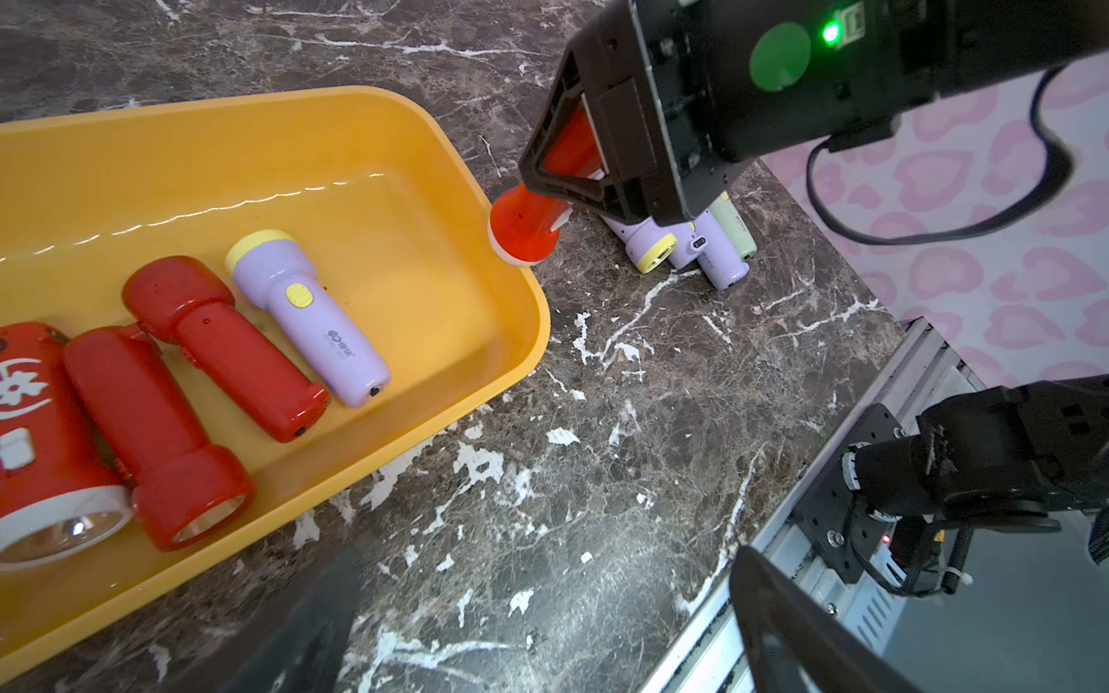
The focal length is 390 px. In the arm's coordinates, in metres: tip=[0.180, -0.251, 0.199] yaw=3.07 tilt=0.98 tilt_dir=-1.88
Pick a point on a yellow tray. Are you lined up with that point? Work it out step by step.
Yellow tray: pixel (341, 167)
Spot straight below the gripper: (449, 559)
Gap right in the picture: about -0.119 m
Gap up in the picture: about 0.271 m
Picture right, in the arm's axes = (cos(yaw), sin(yaw)) = (cos(3.07), sin(3.07)) = (-0.997, 0.072)
Picture up, in the arm's axes = (-sin(yaw), cos(yaw)) = (-0.072, -0.997)
Move = gap right * picture right + gap up * picture up = -0.119 * (-0.997, 0.072) + 0.271 * (-0.072, -0.997) = (0.099, -0.279) m
New position = tip + move = (0.180, -0.251) + (0.099, -0.279) = (0.279, -0.530) m
Length of the move = sqrt(0.099^2 + (-0.279)^2) = 0.296 m
Lined up (within 0.02 m)? 0.296 >= 0.02, so no
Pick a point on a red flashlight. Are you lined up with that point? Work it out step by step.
Red flashlight: pixel (179, 299)
Spot straight below the gripper: (449, 559)
Gap right in the picture: about -0.170 m
Gap up in the picture: about 0.126 m
Picture right, in the arm's axes = (cos(yaw), sin(yaw)) = (cos(3.07), sin(3.07)) = (-0.997, 0.072)
Picture up, in the arm's axes = (-sin(yaw), cos(yaw)) = (-0.072, -0.997)
Move = gap right * picture right + gap up * picture up = -0.170 * (-0.997, 0.072) + 0.126 * (-0.072, -0.997) = (0.160, -0.138) m
New position = tip + move = (0.180, -0.251) + (0.160, -0.138) = (0.340, -0.389) m
Length of the move = sqrt(0.160^2 + (-0.138)^2) = 0.211 m
Lined up (within 0.02 m)? 0.211 >= 0.02, so no
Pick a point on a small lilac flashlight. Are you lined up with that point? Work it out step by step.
Small lilac flashlight: pixel (271, 268)
Spot straight below the gripper: (449, 559)
Gap right in the picture: about -0.131 m
Gap up in the picture: about 0.155 m
Picture right, in the arm's axes = (cos(yaw), sin(yaw)) = (cos(3.07), sin(3.07)) = (-0.997, 0.072)
Picture up, in the arm's axes = (-sin(yaw), cos(yaw)) = (-0.072, -0.997)
Move = gap right * picture right + gap up * picture up = -0.131 * (-0.997, 0.072) + 0.155 * (-0.072, -0.997) = (0.119, -0.164) m
New position = tip + move = (0.180, -0.251) + (0.119, -0.164) = (0.299, -0.415) m
Length of the move = sqrt(0.119^2 + (-0.164)^2) = 0.203 m
Lined up (within 0.02 m)? 0.203 >= 0.02, so no
